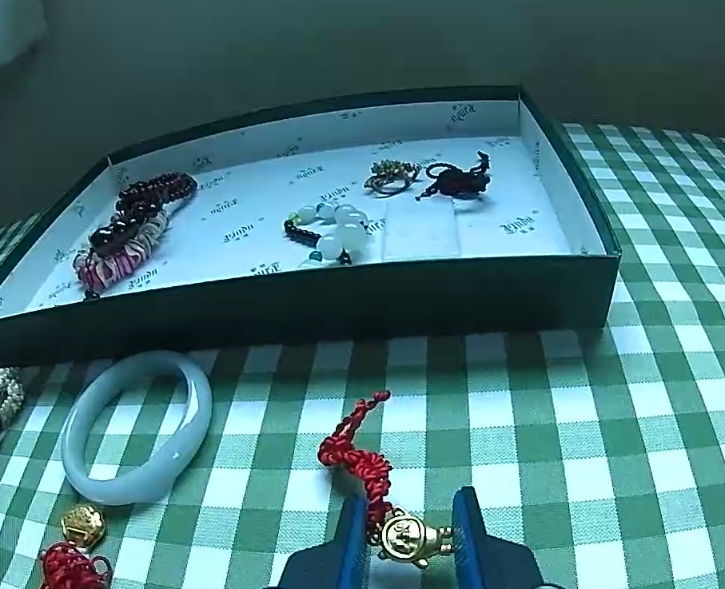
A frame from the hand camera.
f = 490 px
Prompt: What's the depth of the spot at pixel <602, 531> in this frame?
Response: Estimated at 11.4 cm.

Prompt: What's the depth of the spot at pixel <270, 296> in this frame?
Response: Estimated at 17.8 cm.

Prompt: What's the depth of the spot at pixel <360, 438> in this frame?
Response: Estimated at 15.5 cm.

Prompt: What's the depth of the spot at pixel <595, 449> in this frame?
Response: Estimated at 13.6 cm.

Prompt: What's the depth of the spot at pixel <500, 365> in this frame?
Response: Estimated at 16.9 cm.

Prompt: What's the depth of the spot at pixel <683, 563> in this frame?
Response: Estimated at 10.0 cm.

